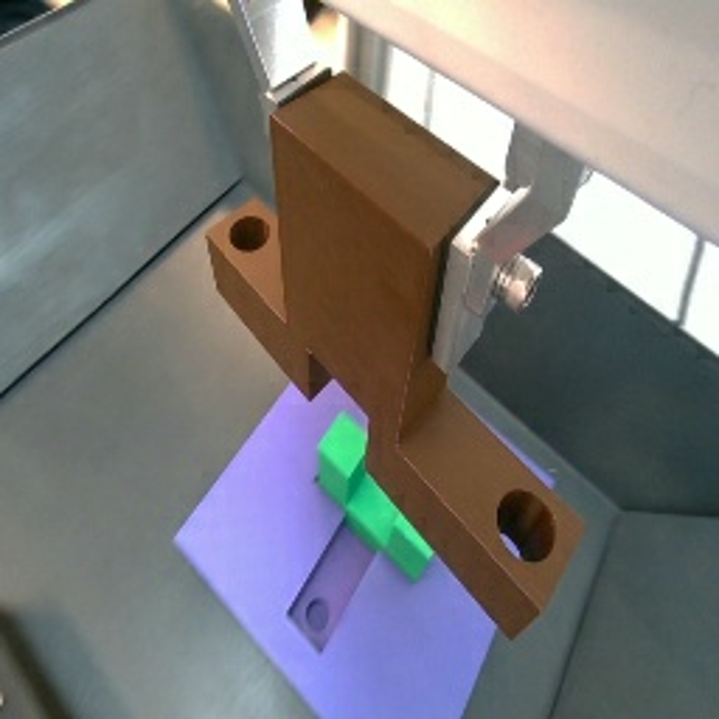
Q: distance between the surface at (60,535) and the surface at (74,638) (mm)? 71 millimetres
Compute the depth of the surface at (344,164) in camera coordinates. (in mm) 115 millimetres
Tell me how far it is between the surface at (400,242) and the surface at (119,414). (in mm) 420 millimetres
